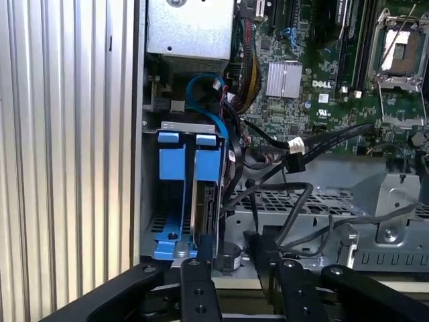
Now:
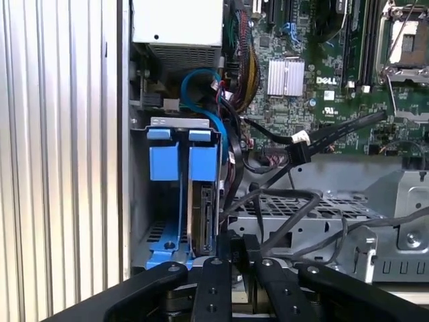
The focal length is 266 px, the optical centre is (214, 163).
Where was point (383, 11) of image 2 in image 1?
[379, 20]
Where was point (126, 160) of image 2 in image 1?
[138, 161]
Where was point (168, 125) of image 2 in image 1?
[177, 129]
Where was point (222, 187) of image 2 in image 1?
[222, 184]
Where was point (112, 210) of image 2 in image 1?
[114, 200]
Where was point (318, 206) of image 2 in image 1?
[308, 201]
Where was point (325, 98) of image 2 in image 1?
[319, 100]
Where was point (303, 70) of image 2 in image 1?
[300, 74]
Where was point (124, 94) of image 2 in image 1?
[138, 100]
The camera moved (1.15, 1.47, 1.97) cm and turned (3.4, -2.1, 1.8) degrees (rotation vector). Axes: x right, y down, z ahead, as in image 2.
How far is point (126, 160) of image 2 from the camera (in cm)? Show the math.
Match in image 1: (138, 161)
Lens distortion: small
With the camera's turn undone = (138, 161) rotated by (-3.4, 2.1, -1.8) degrees = (149, 179)
Shift in x = 149 - 126 = 23 px
Pixels from centre = 149 - 214 = -65 px
Depth = (focal length * move right - pixels from centre * move ahead) / shift = (266 * 1.15 - (-65) * 1.97) / 23 = (305.9 - (-128.05)) / 23 = 433.95 / 23 = 18.9 cm
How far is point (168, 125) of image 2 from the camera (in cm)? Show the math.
Match in image 1: (177, 129)
Lens distortion: small
With the camera's turn undone = (177, 129) rotated by (-3.4, 2.1, -1.8) degrees = (186, 146)
Shift in y = 146 - 125 = 21 px
Pixels from centre = 146 - 163 = -17 px
Depth = (focal length * move down - pixels from centre * move ahead) / shift = (266 * 1.47 - (-17) * 1.97) / 21 = (391.02 - (-33.49)) / 21 = 424.51 / 21 = 20.2 cm
